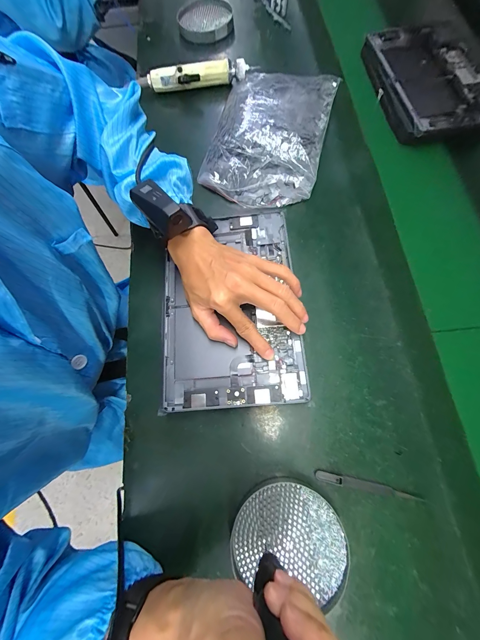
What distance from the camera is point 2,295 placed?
18.8 cm

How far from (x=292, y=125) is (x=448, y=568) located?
0.59m

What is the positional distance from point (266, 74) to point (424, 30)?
32.0cm

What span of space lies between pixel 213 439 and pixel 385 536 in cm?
20.5

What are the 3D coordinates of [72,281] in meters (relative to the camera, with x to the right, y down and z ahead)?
(-0.185, -0.042, 0.278)

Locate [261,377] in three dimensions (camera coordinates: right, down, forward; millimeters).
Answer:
(25, 67, 293)

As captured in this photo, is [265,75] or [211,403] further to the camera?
[265,75]

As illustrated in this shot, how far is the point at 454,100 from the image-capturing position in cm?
42.3

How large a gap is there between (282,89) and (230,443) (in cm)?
56.3

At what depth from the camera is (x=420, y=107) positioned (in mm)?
409

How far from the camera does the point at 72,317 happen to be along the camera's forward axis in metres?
0.28

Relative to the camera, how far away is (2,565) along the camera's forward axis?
214mm

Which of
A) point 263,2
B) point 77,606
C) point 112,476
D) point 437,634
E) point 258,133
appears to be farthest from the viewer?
point 112,476

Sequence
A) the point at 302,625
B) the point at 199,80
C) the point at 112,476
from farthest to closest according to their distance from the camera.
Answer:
1. the point at 112,476
2. the point at 199,80
3. the point at 302,625

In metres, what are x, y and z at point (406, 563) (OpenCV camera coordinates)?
(0.169, 0.247, 0.256)

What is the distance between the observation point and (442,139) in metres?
0.41

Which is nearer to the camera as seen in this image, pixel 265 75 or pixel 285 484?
pixel 285 484

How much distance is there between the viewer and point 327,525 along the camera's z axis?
255 millimetres

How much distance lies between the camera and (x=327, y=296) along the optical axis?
0.34 m

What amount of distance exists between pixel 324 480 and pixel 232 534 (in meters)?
0.11

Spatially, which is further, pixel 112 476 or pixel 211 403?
pixel 112 476

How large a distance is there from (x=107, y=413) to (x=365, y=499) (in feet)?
1.29

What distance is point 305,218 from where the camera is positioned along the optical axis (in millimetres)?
386
